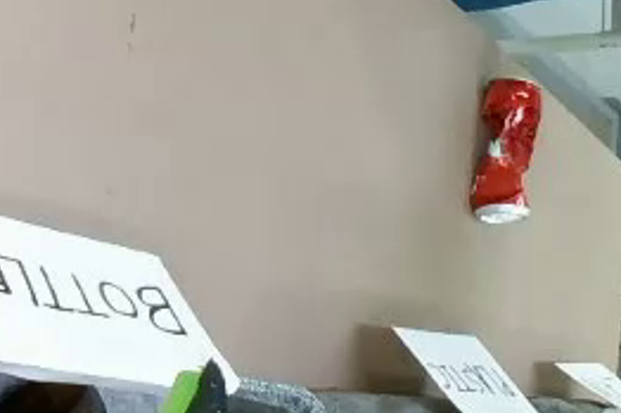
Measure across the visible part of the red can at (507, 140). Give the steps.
Physical size ≈ 13.1 cm
Edge pixels: (498, 221), (514, 79)
Apparent size = √((514 − 498)² + (221 − 79)²) = 143 px
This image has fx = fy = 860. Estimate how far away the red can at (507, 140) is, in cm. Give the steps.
Depth = focal length × physical size / apparent size = 860 × 13.1 / 143 = 78.8 cm
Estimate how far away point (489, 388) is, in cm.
63.4
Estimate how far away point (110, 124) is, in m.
0.440
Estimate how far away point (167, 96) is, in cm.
47.5
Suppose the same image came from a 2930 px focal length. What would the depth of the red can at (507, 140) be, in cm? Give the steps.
Depth = focal length × physical size / apparent size = 2930 × 13.1 / 143 = 268.4 cm
